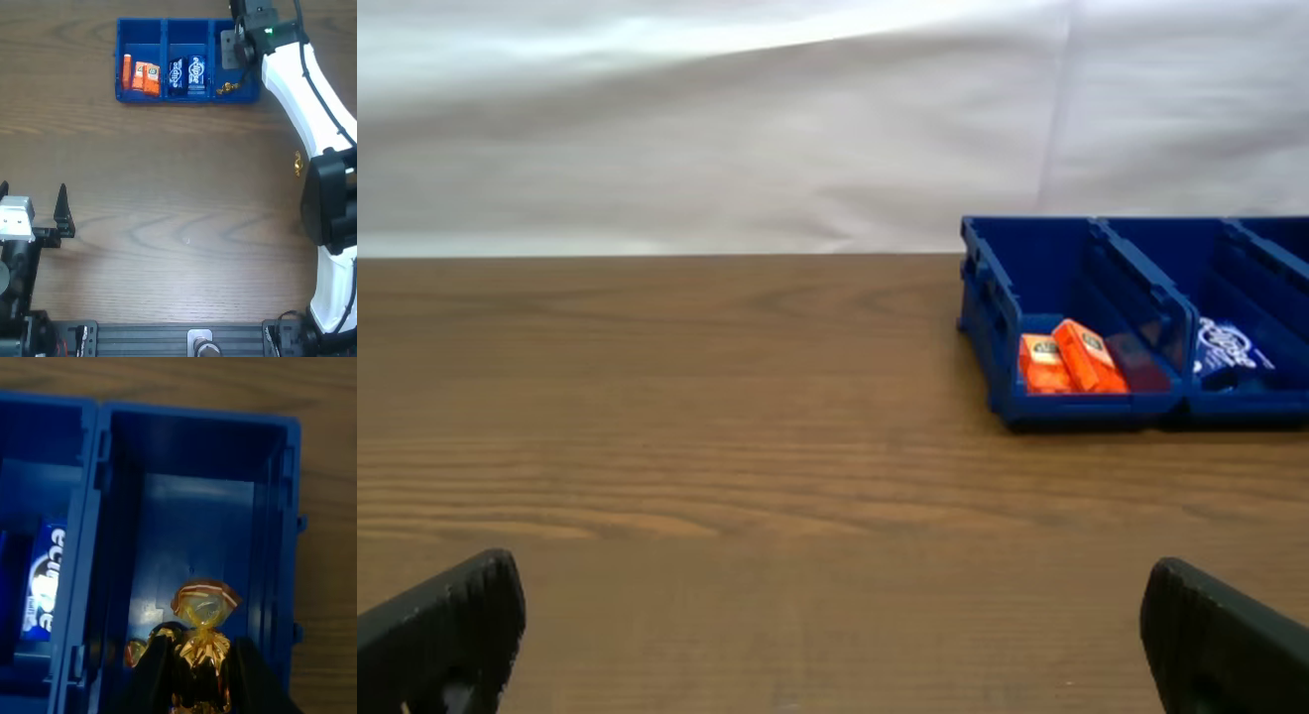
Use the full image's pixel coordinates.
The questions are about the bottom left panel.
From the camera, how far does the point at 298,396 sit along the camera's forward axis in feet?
0.815

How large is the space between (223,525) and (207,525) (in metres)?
0.011

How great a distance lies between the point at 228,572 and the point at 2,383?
219mm

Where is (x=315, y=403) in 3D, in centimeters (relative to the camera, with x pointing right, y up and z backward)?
(10.9, 10.5, -24.7)

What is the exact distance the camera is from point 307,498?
235 millimetres

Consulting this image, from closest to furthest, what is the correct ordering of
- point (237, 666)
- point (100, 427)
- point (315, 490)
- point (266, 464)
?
point (237, 666)
point (100, 427)
point (266, 464)
point (315, 490)

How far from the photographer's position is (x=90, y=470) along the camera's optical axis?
0.514ft

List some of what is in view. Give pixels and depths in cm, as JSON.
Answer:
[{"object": "gold-wrapped candy", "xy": [204, 605], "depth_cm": 9.4}, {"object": "blue packs", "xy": [4, 595], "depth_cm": 20.0}]

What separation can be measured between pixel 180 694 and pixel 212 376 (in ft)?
0.799

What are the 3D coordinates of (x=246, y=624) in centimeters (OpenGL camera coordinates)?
(4.5, -5.9, -21.1)

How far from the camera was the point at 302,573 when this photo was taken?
0.741ft

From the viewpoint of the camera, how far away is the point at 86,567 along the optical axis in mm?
148

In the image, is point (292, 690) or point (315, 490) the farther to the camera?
point (315, 490)

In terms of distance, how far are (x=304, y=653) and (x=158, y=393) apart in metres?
0.219

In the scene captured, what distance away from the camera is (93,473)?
156 millimetres

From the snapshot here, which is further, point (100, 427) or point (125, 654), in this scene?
point (125, 654)

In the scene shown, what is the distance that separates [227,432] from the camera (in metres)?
0.171

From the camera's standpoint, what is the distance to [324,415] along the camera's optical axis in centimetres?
24.5
